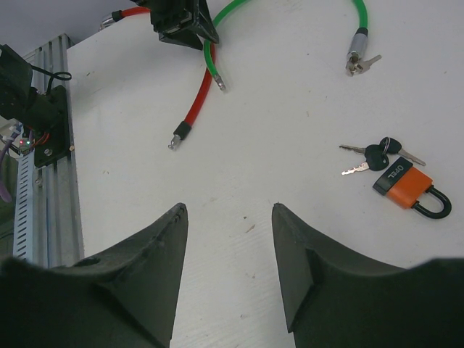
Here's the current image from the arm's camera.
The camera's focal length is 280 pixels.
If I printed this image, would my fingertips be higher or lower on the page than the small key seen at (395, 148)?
Lower.

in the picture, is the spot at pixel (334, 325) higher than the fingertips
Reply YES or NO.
NO.

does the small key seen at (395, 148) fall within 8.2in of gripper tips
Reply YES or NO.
NO.

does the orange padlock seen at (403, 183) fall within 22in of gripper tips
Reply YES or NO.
YES.

